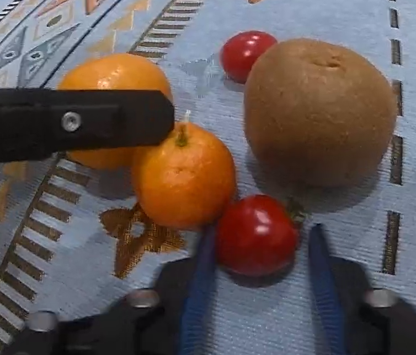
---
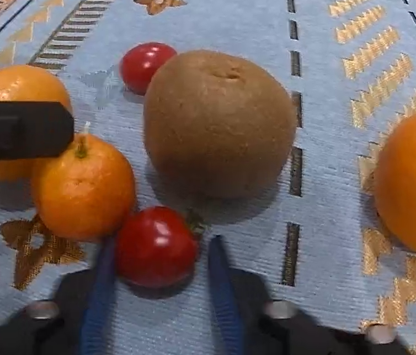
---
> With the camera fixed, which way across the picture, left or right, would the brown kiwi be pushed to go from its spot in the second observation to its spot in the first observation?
Right
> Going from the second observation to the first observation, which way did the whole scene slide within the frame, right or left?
Right
